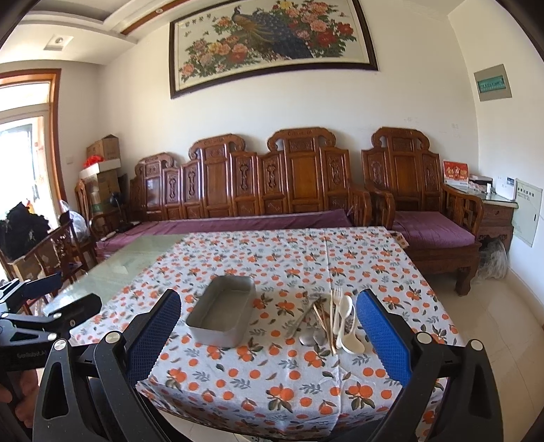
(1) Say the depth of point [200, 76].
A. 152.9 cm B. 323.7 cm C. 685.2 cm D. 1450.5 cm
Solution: A. 152.9 cm
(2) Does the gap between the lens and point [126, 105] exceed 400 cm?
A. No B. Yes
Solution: A. No
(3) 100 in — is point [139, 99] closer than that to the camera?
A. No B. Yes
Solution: B. Yes
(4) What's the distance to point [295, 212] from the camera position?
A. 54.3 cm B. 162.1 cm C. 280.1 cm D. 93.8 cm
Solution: B. 162.1 cm
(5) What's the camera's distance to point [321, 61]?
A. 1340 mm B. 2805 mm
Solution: A. 1340 mm
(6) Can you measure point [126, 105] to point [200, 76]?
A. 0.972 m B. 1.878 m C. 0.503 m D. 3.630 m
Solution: A. 0.972 m
